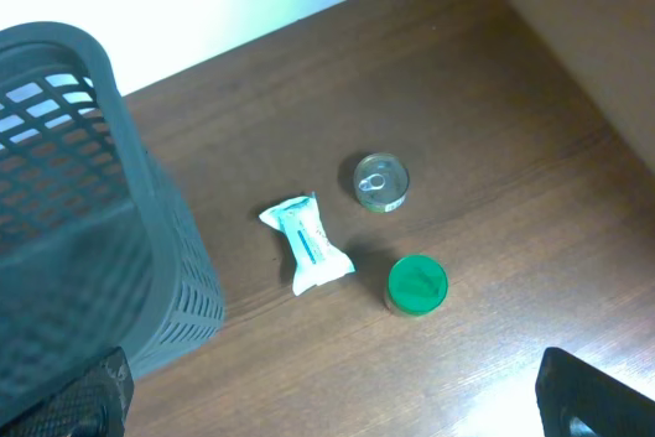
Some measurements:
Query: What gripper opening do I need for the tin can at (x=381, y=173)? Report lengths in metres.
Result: about 0.071m
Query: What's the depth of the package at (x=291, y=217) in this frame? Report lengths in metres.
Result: about 0.524m
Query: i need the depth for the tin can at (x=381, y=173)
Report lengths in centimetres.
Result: about 54.4cm
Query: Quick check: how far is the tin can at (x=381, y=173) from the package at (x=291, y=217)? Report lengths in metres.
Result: about 0.135m
